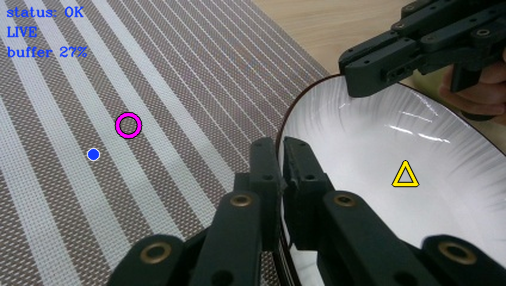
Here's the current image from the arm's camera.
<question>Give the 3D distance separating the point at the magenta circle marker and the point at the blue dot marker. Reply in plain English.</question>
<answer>They're about 1.1 inches apart.</answer>
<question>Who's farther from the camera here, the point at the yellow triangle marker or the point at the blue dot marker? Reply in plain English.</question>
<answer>The point at the yellow triangle marker, I'd say.</answer>
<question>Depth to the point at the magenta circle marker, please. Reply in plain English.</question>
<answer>Maybe 6.4 inches.</answer>
